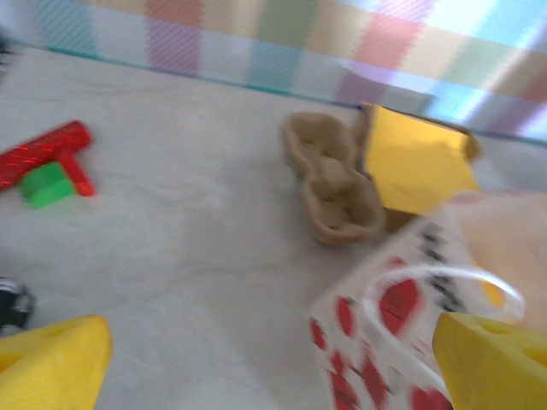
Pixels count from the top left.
If arms enter from the left and right edges of the photo and the nearer arm always does the grasp, should the left arm take the red glitter tube at (71,137)? -> Yes
Which half of the photo could be discarded by mistake without losing the red glitter tube at (71,137), left or right? -> Right
